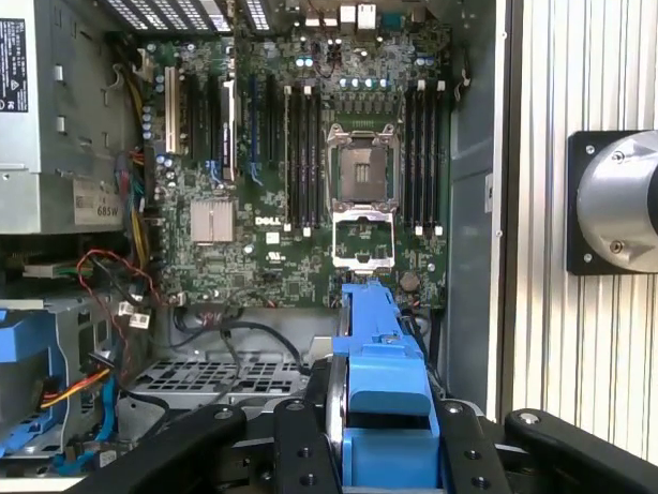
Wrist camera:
1. what depth is pixel column 0, row 284 at
Answer in millimetres. Answer in a sentence.
In camera coordinates, pixel column 0, row 284 has a depth of 333 mm.
2. what depth is pixel column 464, row 407 at
Answer in millimetres. Answer in a sentence.
In camera coordinates, pixel column 464, row 407 has a depth of 102 mm.
3. what depth is pixel column 382, row 230 at
Answer in millimetres. Answer in a sentence.
In camera coordinates, pixel column 382, row 230 has a depth of 447 mm.
4. what depth is pixel column 472, row 45 at
Answer in millimetres. Answer in a sentence.
In camera coordinates, pixel column 472, row 45 has a depth of 374 mm.
5. what depth is pixel column 645, row 428 at
Answer in millimetres. Answer in a sentence.
In camera coordinates, pixel column 645, row 428 has a depth of 479 mm.
